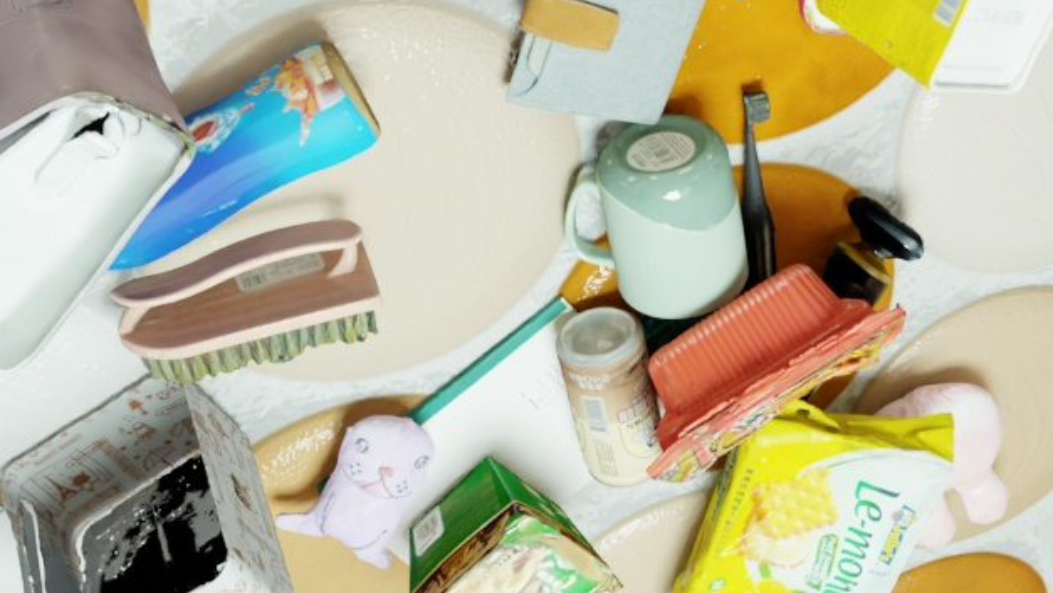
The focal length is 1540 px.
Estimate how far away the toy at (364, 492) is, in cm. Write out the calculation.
Edge pixels: (410, 417), (354, 553)
True size: about 9.5 cm
Apparent size = sqrt((410 - 354)^2 + (553 - 417)^2) = 147 px
Distance from the camera = focal length * true size / apparent size = 1540 * 9.5 / 147 = 99.5 cm
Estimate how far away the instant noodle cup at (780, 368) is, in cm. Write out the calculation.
Edge pixels: (647, 474), (903, 310)
True size: about 19.3 cm
Apparent size = sqrt((903 - 647)^2 + (474 - 310)^2) = 304 px
Distance from the camera = focal length * true size / apparent size = 1540 * 19.3 / 304 = 97.8 cm
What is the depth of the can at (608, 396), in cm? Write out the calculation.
Edge pixels: (593, 307), (635, 484)
True size: about 12.1 cm
Apparent size = sqrt((635 - 593)^2 + (484 - 307)^2) = 182 px
Distance from the camera = focal length * true size / apparent size = 1540 * 12.1 / 182 = 102.4 cm
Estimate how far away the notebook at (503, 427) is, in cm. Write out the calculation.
Edge pixels: (278, 523), (654, 394)
True size: about 27.2 cm
Apparent size = sqrt((654 - 278)^2 + (523 - 394)^2) = 398 px
Distance from the camera = focal length * true size / apparent size = 1540 * 27.2 / 398 = 105.2 cm
